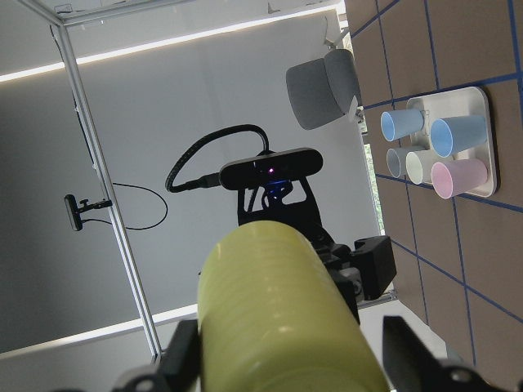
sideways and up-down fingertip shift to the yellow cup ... Left: 0.7 cm; up: 2.4 cm
